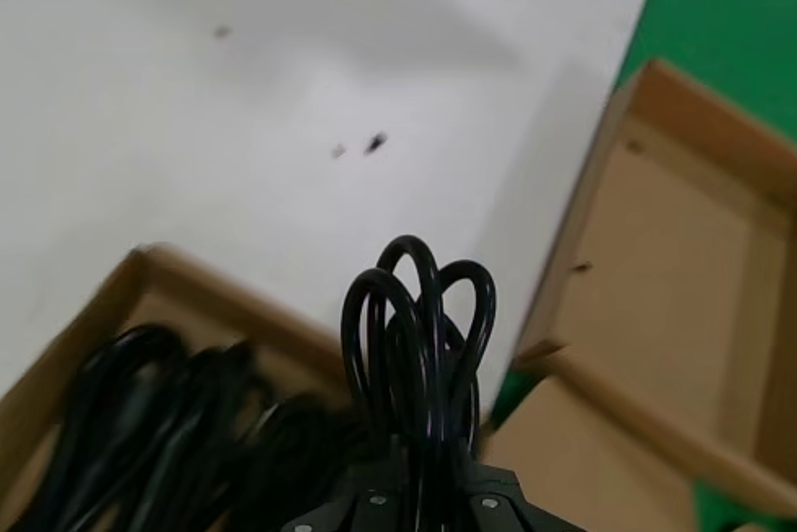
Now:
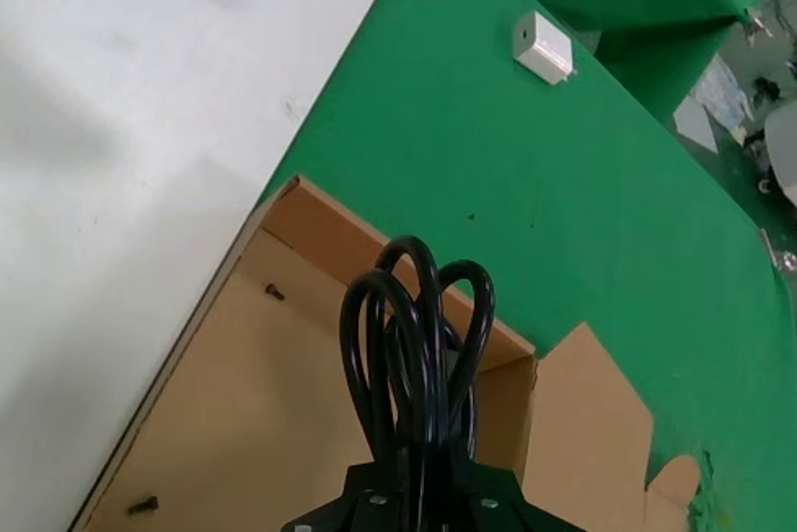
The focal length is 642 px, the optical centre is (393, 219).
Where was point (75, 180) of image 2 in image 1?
[502, 76]
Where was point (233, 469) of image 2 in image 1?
[626, 255]
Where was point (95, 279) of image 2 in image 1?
[525, 136]
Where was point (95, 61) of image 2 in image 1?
[497, 1]
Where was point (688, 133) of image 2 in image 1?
out of view
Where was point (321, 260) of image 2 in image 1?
[664, 125]
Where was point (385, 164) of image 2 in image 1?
[697, 59]
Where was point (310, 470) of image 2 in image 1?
[676, 264]
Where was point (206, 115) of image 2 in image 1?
[568, 31]
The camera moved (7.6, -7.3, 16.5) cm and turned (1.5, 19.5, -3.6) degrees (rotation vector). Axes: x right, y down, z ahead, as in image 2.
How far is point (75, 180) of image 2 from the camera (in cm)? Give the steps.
Same point in image 1: (502, 76)
Lens distortion: small
With the camera's turn undone = (502, 76) rotated by (-1.5, -19.5, 3.6) degrees = (290, 94)
Disparity in x = 290 - 75 = 215 px
Pixels from centre = 290 - 393 = -103 px
Depth = (focal length * move right - pixels from centre * move ahead) / disparity = (642 * 7.6 - (-103) * 16.5) / 215 = (4879.2 - (-1699.5)) / 215 = 6578.7 / 215 = 30.6 cm
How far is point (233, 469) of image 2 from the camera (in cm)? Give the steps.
Same point in image 1: (626, 255)
Lens distortion: small
With the camera's turn undone = (626, 255) rotated by (-1.5, -19.5, 3.6) degrees = (395, 276)
Disparity in y = 276 - 469 = -193 px
Pixels from centre = 276 - 219 = 57 px
Depth = (focal length * move down - pixels from centre * move ahead) / disparity = (642 * (-7.3) - 57 * 16.5) / (-193) = (-4686.6 - 940.5) / (-193) = -5627.1 / (-193) = 29.2 cm
